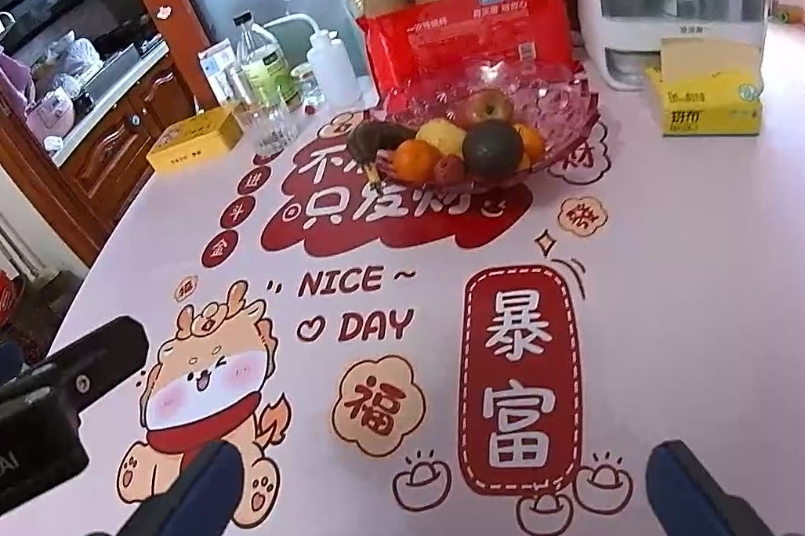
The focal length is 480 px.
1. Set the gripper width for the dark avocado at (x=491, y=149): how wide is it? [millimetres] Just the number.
54
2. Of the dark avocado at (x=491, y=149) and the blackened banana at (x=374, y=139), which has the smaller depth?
dark avocado
